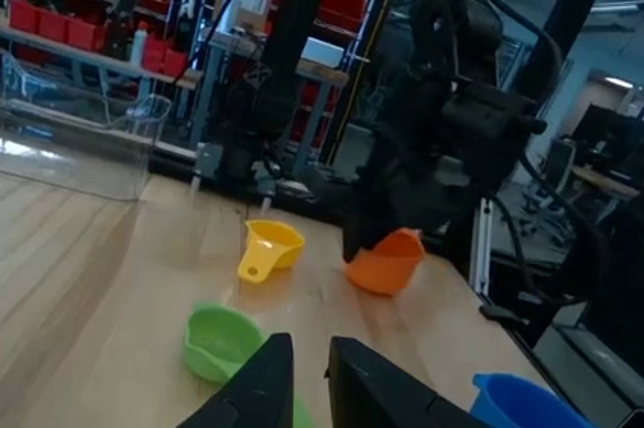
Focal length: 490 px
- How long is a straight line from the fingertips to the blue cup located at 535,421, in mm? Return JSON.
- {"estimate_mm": 358}
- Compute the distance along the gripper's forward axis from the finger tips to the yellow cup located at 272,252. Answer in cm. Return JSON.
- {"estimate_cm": 39.4}
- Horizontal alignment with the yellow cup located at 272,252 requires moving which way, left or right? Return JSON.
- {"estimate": "left"}
